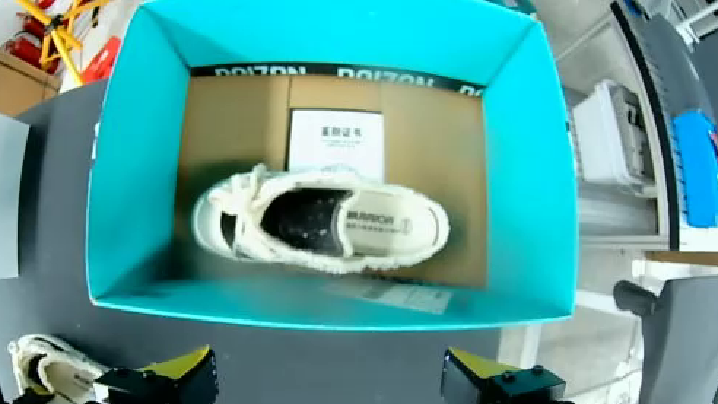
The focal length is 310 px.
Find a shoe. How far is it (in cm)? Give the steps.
Pixel: (329, 220)
Edge pixels: (314, 269), (328, 169)
Size in pixels = sqrt((328 - 314)^2 + (269 - 169)^2) = 101 px
Actual size: about 8.8 cm
Distance from the camera = focal length * actual size / size in pixels = 310 * 8.8 / 101 = 27.0 cm
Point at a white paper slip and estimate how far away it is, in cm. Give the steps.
Pixel: (326, 137)
Edge pixels: (291, 140), (383, 147)
Size in pixels = sqrt((383 - 291)^2 + (147 - 140)^2) = 92 px
Actual size: about 10.8 cm
Distance from the camera = focal length * actual size / size in pixels = 310 * 10.8 / 92 = 36.4 cm
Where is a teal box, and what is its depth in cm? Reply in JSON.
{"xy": [180, 32], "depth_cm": 24.7}
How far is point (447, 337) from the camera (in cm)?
35.1
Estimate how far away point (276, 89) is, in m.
0.342
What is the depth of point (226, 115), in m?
0.343
